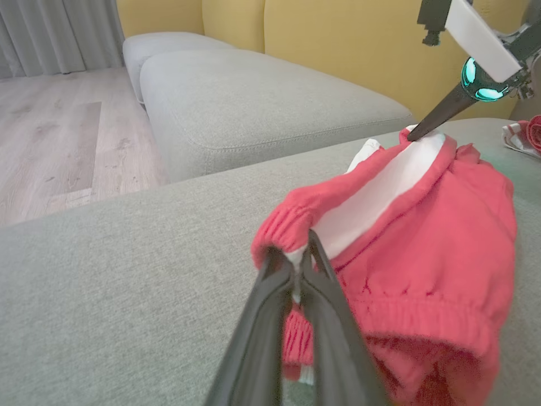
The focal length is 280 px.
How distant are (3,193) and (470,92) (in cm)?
135.9

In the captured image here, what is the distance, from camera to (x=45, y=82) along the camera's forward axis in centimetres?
245.8

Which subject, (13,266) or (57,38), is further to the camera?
(57,38)

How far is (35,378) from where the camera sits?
13.6 centimetres

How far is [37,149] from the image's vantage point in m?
1.299

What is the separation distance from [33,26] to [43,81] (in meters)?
0.543

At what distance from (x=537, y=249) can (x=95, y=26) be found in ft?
11.780

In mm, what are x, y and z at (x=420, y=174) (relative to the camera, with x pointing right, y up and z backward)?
(125, 24, -220)

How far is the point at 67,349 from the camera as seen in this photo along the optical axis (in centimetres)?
14.8

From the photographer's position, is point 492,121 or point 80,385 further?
point 492,121

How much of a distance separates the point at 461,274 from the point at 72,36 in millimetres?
3582

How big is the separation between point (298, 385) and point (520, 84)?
279 millimetres

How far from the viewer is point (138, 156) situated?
121.4cm

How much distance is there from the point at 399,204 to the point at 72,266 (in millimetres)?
232

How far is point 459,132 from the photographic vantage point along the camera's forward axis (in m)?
0.416

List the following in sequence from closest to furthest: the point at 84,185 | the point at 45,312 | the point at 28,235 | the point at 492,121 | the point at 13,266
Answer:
1. the point at 45,312
2. the point at 13,266
3. the point at 28,235
4. the point at 492,121
5. the point at 84,185

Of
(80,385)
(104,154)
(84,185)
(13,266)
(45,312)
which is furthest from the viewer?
(104,154)

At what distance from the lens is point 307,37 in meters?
1.062

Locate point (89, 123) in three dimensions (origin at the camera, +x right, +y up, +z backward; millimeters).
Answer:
(-976, 432, -1574)

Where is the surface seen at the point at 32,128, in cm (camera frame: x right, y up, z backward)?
(-124.8, 39.0, -152.5)

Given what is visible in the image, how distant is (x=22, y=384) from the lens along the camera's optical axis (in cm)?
13.4

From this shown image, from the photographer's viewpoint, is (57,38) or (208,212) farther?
(57,38)

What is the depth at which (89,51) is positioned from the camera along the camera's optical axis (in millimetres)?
2815
